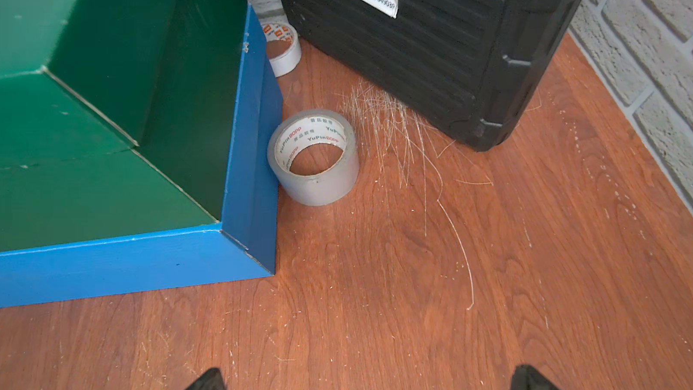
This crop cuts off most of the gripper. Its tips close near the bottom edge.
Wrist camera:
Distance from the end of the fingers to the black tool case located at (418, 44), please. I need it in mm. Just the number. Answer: 294
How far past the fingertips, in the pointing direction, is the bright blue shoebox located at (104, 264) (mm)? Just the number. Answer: 134
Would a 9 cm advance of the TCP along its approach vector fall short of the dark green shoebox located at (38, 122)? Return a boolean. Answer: false
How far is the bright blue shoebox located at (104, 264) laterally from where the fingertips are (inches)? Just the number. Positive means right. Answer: -8.7
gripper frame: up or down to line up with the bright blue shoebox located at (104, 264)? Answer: down
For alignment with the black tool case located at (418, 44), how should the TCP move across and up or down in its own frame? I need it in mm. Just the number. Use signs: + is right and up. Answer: [43, 104]
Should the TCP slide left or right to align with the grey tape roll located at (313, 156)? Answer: left
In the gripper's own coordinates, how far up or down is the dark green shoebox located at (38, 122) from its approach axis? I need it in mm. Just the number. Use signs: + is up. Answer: 69
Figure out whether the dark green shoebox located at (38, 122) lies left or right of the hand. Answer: left
